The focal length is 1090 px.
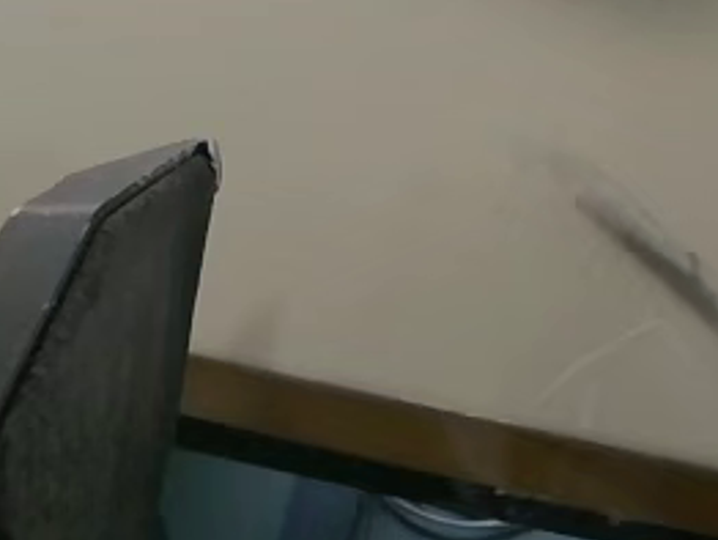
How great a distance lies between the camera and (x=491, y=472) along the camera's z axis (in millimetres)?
147

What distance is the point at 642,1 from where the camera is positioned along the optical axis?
18.8 centimetres

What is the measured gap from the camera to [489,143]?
0.553 ft

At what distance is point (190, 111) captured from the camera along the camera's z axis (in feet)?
0.58

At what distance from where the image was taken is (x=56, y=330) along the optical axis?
0.235 feet

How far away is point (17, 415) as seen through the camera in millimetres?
67

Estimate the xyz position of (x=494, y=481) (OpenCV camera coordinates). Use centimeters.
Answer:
(1.8, 2.8, 14.8)

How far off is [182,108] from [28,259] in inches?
4.12

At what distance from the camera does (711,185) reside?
159 millimetres

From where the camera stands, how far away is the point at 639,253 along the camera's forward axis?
0.15 metres

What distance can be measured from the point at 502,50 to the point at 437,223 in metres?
0.04

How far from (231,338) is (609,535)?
0.06 meters

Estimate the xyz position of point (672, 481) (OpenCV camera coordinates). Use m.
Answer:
(0.040, 0.027, 0.137)

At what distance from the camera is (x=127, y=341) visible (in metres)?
0.08

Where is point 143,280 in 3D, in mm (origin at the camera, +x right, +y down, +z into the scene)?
(-17, 1, 88)
